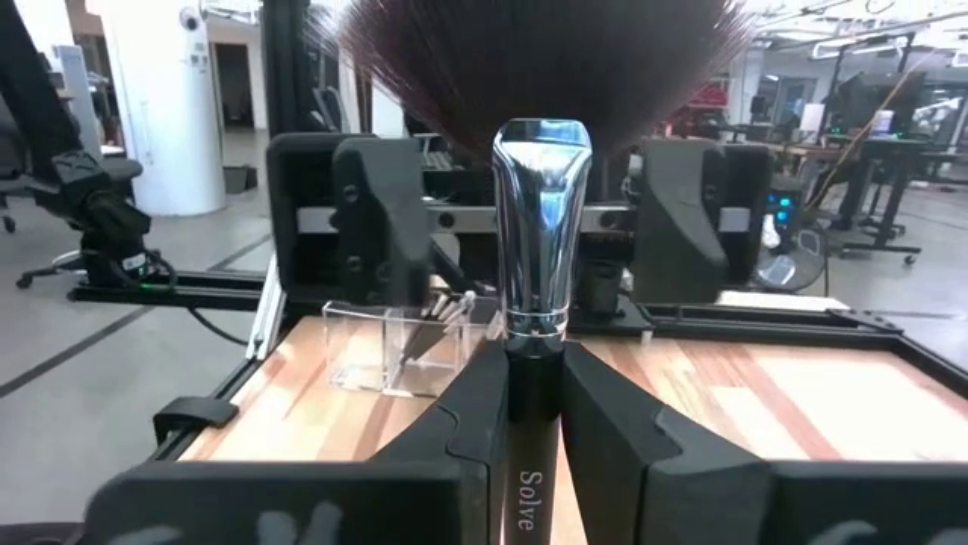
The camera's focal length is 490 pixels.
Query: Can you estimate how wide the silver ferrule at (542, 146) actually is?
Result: Roughly 0.015 m.
